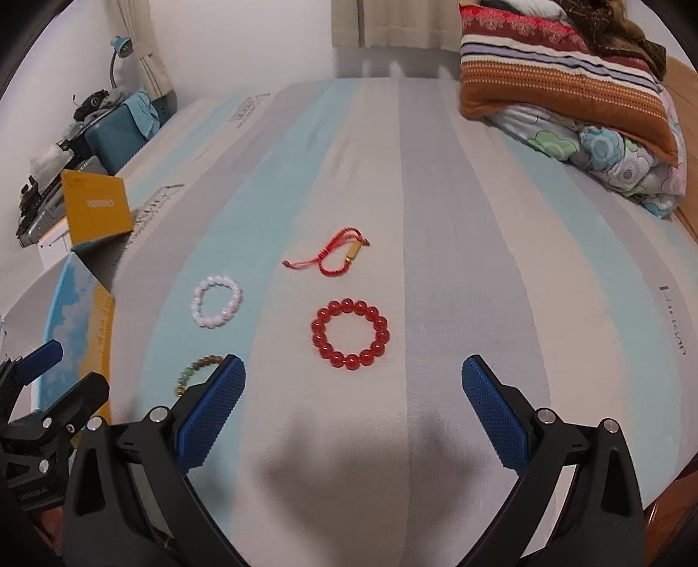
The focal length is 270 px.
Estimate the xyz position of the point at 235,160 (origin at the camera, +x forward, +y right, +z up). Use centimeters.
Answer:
(52.3, -27.5, 28.3)

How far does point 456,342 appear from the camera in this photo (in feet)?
0.805

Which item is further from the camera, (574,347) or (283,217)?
(283,217)

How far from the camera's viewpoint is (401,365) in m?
0.236

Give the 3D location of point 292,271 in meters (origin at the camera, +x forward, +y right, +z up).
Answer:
(0.306, -0.074, 0.015)

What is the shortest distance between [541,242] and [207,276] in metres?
0.465

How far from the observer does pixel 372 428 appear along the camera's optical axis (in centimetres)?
20.3

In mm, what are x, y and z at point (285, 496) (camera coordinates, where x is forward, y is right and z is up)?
(168, -59, -178)

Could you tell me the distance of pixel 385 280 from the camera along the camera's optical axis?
0.960 feet

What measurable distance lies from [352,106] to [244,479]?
0.854m

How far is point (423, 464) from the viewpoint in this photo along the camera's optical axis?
181 millimetres

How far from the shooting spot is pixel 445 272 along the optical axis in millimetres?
297

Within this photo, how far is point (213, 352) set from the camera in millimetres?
247

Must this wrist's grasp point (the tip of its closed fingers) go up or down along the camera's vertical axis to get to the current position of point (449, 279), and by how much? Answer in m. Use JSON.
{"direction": "up", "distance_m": 0.042}

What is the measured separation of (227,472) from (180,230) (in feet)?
1.230

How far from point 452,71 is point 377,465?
124.2 cm

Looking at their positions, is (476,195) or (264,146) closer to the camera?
(476,195)

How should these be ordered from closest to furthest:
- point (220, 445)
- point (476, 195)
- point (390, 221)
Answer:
point (220, 445)
point (390, 221)
point (476, 195)

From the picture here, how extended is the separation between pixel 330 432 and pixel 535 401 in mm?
196

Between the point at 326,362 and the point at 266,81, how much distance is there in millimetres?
1178

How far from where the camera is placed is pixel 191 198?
0.445 metres

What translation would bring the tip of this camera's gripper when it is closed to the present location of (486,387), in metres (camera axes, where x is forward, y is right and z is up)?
(-0.044, 0.047, -0.001)

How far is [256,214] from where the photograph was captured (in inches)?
15.05

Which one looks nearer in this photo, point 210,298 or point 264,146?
point 210,298

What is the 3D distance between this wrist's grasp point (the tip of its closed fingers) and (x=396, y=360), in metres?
0.120

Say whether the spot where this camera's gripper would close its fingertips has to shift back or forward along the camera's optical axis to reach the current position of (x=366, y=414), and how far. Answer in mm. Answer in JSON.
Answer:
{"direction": "forward", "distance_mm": 82}

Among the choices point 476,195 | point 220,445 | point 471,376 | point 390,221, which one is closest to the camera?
point 471,376
